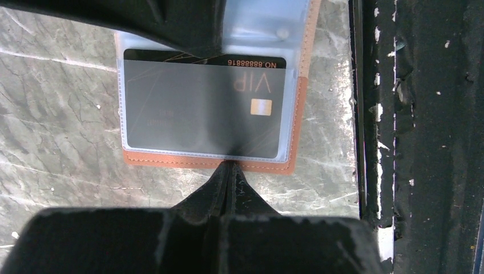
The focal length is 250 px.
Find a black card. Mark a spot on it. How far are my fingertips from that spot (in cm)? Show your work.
Where the fingertips would meet: pixel (231, 167), depth ~ 14.9 cm
Black card: pixel (204, 103), depth ~ 13.6 cm
Ahead = object depth - fingertip depth = 13.6 - 14.9 = -1.3 cm
Right of the fingertips ~ -1.5 cm
Down from the fingertips ~ -3.7 cm
Distance = sqrt(ahead**2 + right**2 + down**2) = sqrt((-1.3)**2 + (-1.5)**2 + (-3.7)**2) = 4.2 cm
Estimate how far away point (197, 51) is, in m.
0.111
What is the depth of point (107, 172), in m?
0.163
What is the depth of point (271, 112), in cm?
13.7
